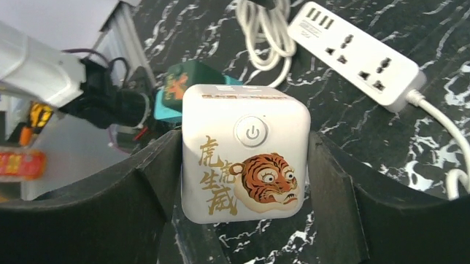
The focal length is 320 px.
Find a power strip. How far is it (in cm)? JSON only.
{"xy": [375, 68], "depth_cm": 30.6}
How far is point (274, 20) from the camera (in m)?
0.406
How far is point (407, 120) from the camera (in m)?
0.307
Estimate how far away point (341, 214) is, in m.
0.082
